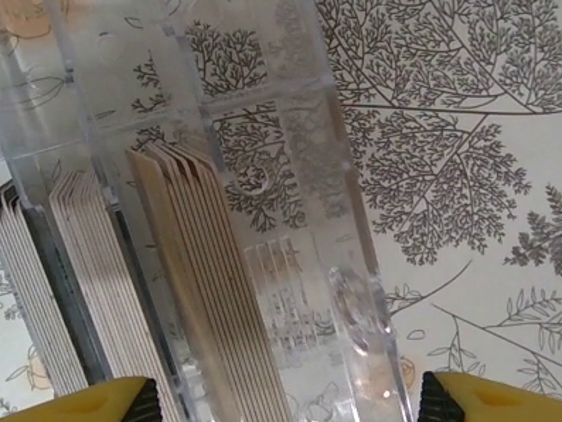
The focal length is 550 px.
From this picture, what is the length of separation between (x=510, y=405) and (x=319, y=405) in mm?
148

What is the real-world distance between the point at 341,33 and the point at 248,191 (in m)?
0.063

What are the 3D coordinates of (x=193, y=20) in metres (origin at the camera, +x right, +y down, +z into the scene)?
(-0.029, -0.062, 0.178)

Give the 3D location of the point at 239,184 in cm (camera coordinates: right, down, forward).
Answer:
(-1.4, -0.9, 19.3)

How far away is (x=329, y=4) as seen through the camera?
18.2cm

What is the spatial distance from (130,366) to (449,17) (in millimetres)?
150

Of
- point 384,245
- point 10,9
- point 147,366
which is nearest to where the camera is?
point 147,366

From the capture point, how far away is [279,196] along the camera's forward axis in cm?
19.5

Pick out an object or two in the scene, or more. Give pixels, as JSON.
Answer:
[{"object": "clear rack", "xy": [252, 63]}]

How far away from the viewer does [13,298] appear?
19.2cm

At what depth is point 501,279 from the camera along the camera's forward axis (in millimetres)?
213

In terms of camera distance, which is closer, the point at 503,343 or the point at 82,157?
the point at 82,157

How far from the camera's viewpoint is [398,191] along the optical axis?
0.657 ft

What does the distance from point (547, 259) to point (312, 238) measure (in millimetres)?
93

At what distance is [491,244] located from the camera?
20.9 cm

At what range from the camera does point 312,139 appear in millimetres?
192

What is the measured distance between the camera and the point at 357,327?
21.1 centimetres

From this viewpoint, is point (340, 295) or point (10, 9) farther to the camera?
point (340, 295)
